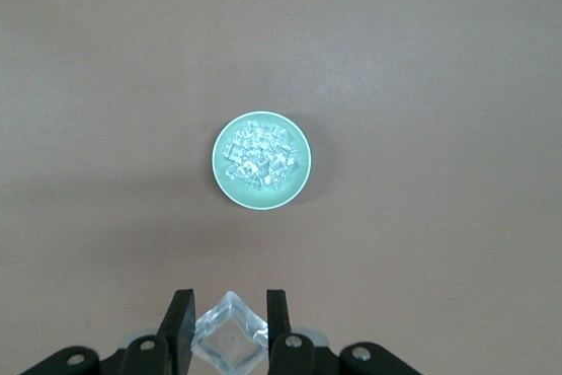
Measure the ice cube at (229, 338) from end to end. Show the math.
Actual span ≈ 3.4 cm
Edge pixels: (204, 314), (257, 364)
Span in the image = √((257 − 204)² + (364 − 314)²) = 73 px
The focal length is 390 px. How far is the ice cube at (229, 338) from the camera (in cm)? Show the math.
Distance = focal length × actual span ÷ span in the image = 390 × 3.4 ÷ 73 = 18.2 cm
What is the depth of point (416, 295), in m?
0.60
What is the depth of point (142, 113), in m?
0.59
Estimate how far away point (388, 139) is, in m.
0.57
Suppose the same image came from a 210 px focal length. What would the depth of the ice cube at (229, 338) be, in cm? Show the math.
Distance = focal length × actual span ÷ span in the image = 210 × 3.4 ÷ 73 = 9.8 cm
